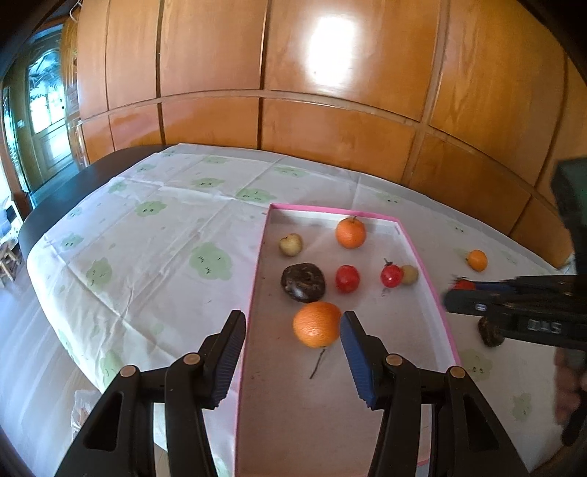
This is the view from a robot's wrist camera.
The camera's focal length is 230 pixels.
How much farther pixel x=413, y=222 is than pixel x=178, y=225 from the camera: 6.5 centimeters.
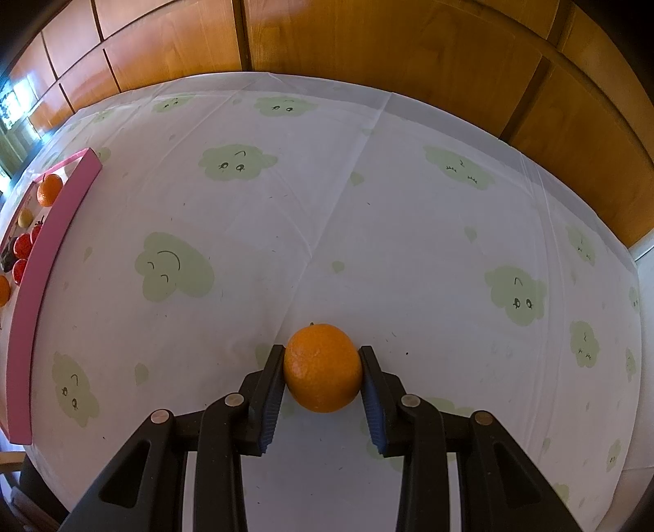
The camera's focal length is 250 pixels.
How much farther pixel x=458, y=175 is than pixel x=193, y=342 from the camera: 5.5 centimeters.
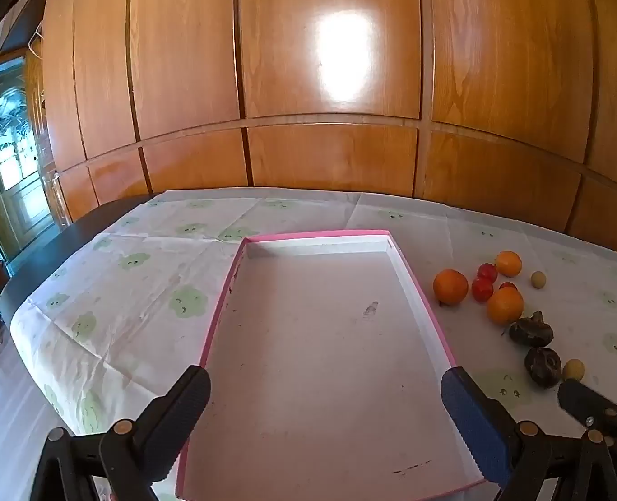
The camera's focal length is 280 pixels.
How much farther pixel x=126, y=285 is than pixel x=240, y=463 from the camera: 19.5 centimeters.
